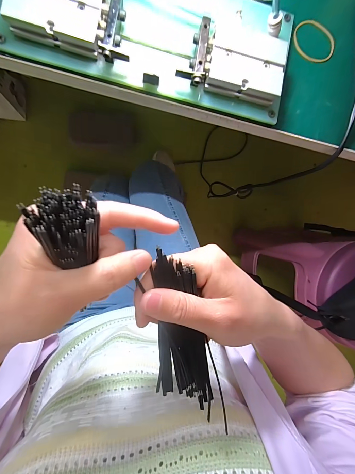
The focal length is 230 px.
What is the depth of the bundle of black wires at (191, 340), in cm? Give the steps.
Edges: (157, 248), (226, 435)
Real span: about 13.3 cm
Span in pixels = sqrt((226 - 157)^2 + (435 - 248)^2) = 199 px
Distance = focal length * real span / span in pixels = 230 * 13.3 / 199 = 15.4 cm
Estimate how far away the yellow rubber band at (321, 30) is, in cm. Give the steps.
Edges: (313, 20), (313, 63)
Real span: about 4.9 cm
Span in pixels = 63 - 20 = 43 px
Distance = focal length * real span / span in pixels = 230 * 4.9 / 43 = 26.2 cm
